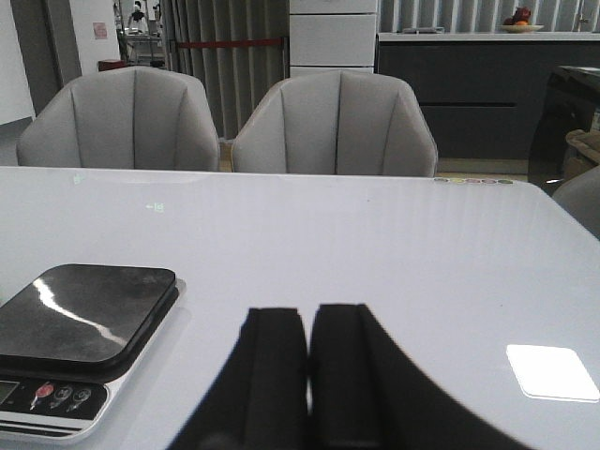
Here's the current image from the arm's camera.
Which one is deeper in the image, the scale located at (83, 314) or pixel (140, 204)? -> Probably pixel (140, 204).
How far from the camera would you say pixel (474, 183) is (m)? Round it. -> The camera is 0.83 metres from pixel (474, 183).
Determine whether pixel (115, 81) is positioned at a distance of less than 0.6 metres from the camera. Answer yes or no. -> no
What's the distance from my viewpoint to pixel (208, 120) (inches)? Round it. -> About 44 inches.
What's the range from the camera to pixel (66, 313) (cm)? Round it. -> 40 centimetres or so.
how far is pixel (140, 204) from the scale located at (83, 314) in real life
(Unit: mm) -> My estimate is 374 millimetres.
